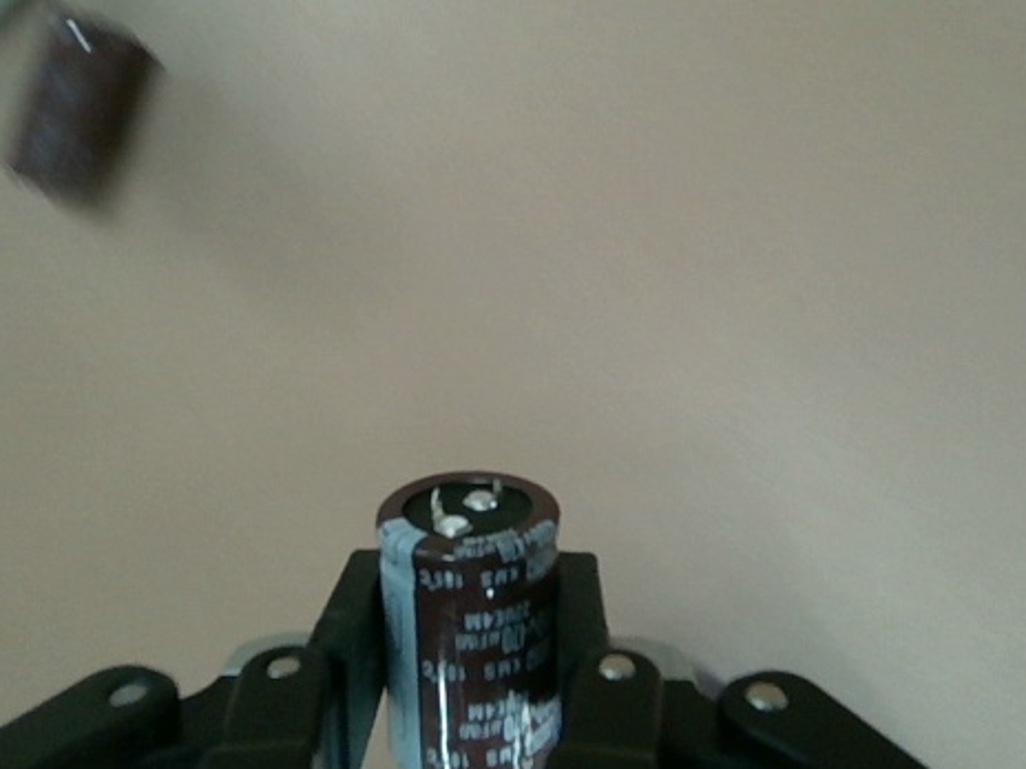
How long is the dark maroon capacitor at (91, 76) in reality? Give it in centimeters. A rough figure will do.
6
